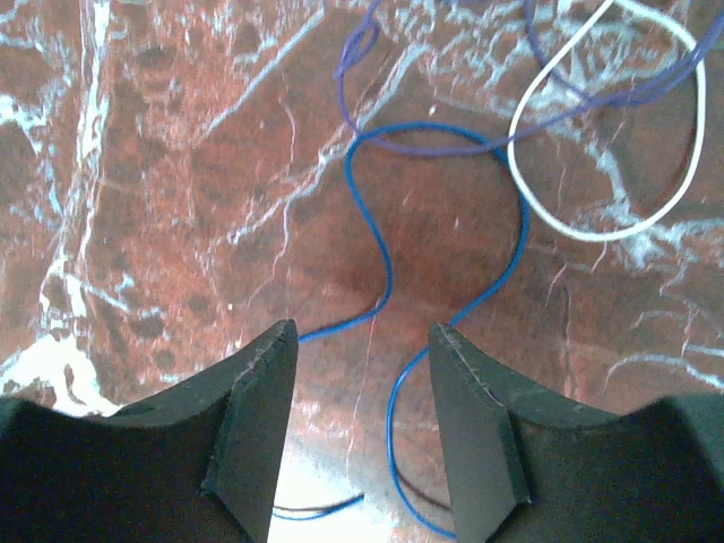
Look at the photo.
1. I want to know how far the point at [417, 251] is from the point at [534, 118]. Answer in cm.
About 6.5 cm
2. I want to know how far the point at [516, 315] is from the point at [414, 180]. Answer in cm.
About 6.5 cm
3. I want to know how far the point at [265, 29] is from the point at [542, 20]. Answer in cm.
About 10.3 cm
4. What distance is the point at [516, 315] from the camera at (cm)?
About 17.1 cm
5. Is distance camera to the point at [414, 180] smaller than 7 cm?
No
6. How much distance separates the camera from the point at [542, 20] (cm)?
About 16.0 cm
